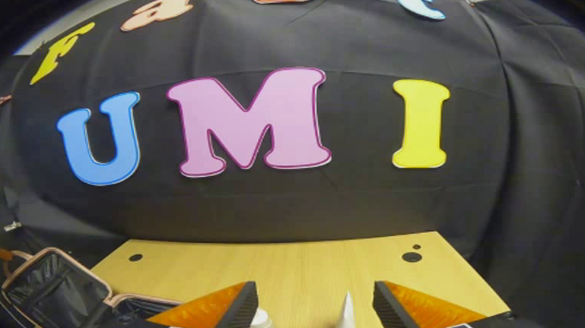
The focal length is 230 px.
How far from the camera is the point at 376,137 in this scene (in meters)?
0.53

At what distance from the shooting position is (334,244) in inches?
25.69

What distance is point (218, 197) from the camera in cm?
59.5

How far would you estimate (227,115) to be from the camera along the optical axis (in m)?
0.52

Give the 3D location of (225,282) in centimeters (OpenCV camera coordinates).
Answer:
(-18.2, 33.6, 50.4)

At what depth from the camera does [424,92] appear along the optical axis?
486 mm

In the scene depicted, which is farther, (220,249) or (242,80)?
(220,249)

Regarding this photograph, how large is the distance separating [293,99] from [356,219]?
1.323ft

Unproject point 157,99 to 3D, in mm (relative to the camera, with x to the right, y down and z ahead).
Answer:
(-358, -221, 501)

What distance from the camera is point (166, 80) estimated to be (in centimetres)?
48.9

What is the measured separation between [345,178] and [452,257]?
16.65 inches

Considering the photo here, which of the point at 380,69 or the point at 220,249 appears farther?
the point at 220,249

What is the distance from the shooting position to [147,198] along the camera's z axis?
1.978 feet

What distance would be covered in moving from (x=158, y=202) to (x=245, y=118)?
0.39m

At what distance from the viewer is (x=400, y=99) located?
49.8cm

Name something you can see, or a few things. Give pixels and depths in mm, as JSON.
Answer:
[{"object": "tube", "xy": [344, 317], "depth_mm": 275}]

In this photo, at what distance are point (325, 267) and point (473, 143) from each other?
0.60 metres
